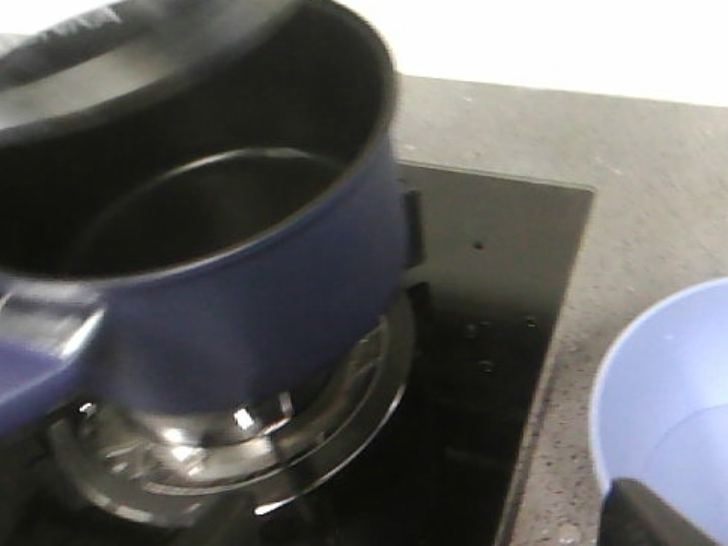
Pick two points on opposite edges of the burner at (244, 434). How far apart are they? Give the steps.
Actual size ≈ 14.9 cm
Edges: (78, 491), (405, 380)
Size in pixels = √((405 − 78)² + (491 − 380)²) = 345 px
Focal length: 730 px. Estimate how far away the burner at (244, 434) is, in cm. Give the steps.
Depth = focal length × actual size / size in pixels = 730 × 14.9 / 345 = 31.5 cm
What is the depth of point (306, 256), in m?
0.234
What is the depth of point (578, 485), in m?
0.315
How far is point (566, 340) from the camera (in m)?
0.367
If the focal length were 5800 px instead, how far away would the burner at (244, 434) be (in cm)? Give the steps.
Depth = focal length × actual size / size in pixels = 5800 × 14.9 / 345 = 250.5 cm
